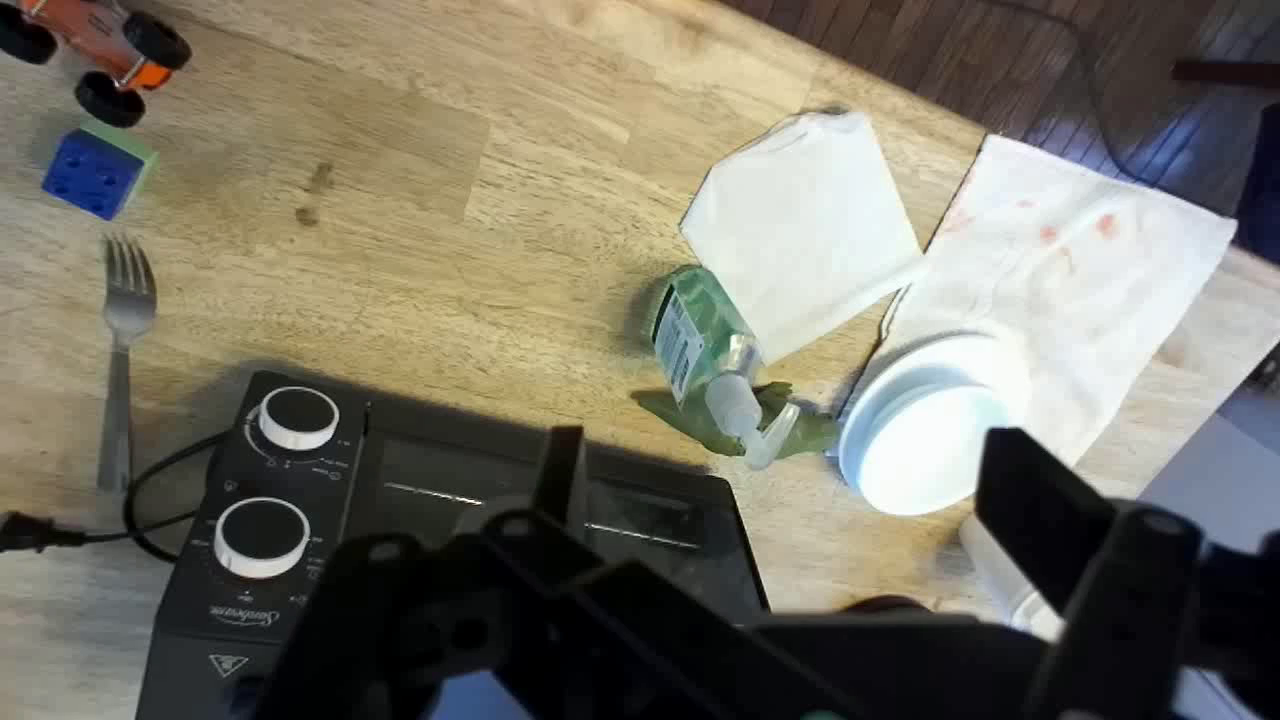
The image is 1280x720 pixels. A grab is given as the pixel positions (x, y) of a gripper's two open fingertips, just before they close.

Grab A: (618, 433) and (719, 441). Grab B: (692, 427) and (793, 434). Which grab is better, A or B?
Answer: B

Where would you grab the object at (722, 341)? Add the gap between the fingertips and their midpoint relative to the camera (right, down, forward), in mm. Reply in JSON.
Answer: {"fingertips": [[701, 446], [810, 381]], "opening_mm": 77, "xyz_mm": [66, 30, 443]}

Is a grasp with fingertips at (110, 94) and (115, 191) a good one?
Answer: No

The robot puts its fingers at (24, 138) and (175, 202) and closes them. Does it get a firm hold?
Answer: Yes

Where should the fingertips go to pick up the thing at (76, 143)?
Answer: [[51, 118], [152, 213]]

